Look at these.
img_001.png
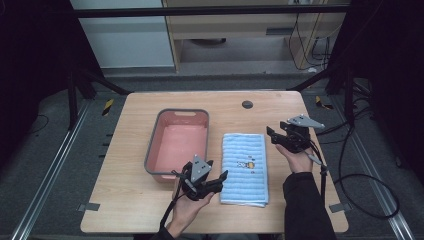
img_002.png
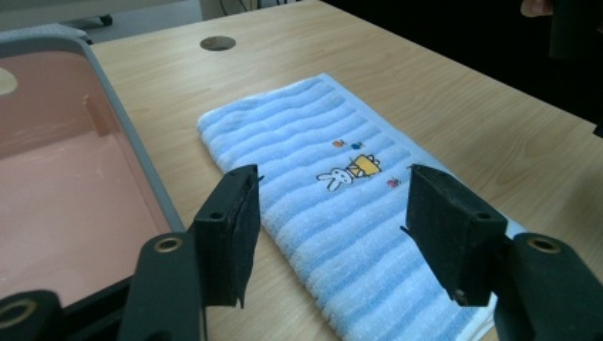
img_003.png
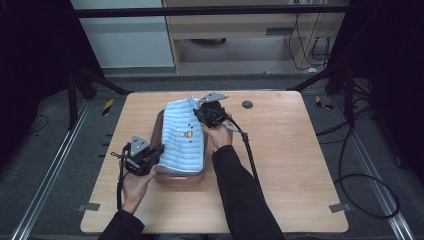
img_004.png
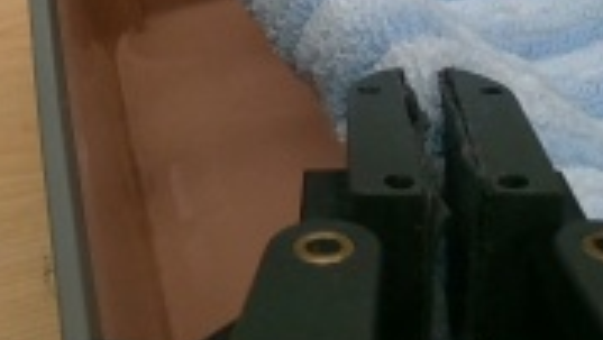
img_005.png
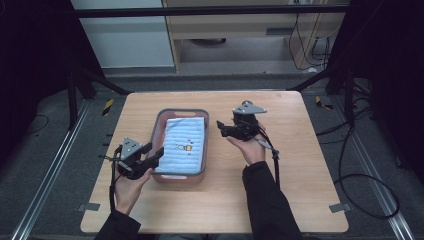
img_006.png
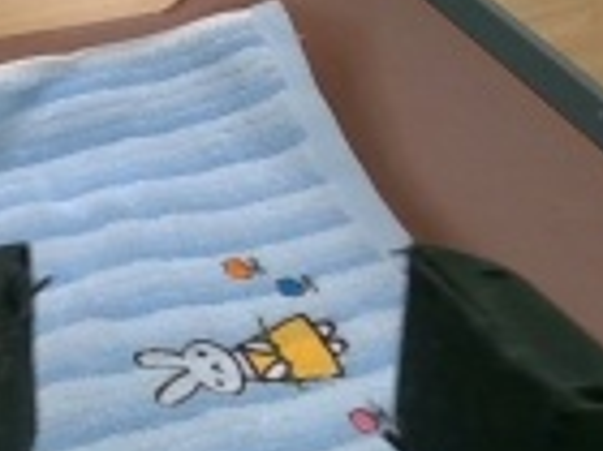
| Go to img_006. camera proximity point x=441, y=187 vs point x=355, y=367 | Point x=355, y=367 |
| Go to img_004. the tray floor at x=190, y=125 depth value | 268 millimetres |
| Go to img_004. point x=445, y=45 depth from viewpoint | 128 millimetres |
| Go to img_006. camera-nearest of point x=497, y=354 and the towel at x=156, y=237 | Point x=497, y=354 |
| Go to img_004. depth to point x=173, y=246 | 239 millimetres |
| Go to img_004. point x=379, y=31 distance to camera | 123 millimetres |
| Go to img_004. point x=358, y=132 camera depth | 90 millimetres |
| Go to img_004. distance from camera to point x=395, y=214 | 79 millimetres |
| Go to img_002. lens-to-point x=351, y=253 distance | 198 millimetres |
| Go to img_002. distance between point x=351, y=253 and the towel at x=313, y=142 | 108 millimetres |
